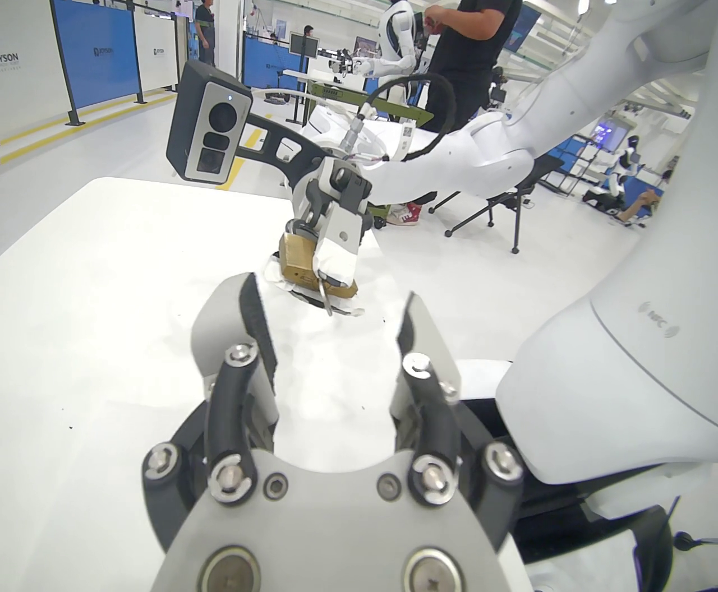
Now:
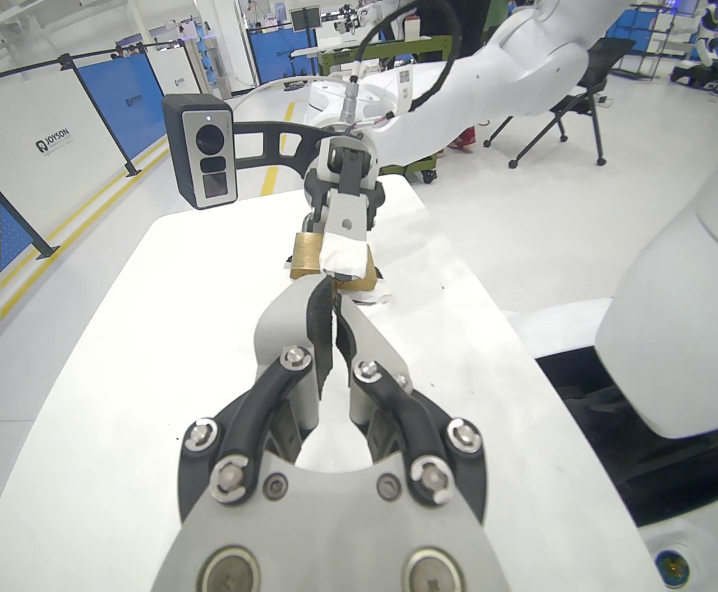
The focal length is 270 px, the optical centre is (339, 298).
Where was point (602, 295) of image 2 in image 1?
[501, 358]
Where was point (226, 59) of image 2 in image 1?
[215, 49]
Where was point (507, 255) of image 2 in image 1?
[431, 308]
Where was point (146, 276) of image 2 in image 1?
[68, 236]
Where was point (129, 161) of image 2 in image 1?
[74, 110]
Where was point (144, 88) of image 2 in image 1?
[118, 44]
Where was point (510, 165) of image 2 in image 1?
[446, 233]
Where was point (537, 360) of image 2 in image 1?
hidden
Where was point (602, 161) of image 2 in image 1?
[516, 250]
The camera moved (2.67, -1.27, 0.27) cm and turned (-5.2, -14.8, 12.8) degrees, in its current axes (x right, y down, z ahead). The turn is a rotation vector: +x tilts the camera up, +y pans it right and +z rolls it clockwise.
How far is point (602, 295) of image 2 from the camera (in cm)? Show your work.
Match in image 1: (501, 358)
Lens distortion: too large to triangulate
Depth ≈ 109.0 cm
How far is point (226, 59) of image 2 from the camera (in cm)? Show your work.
Match in image 1: (215, 49)
Lens distortion: too large to triangulate
Depth ≈ 431.7 cm
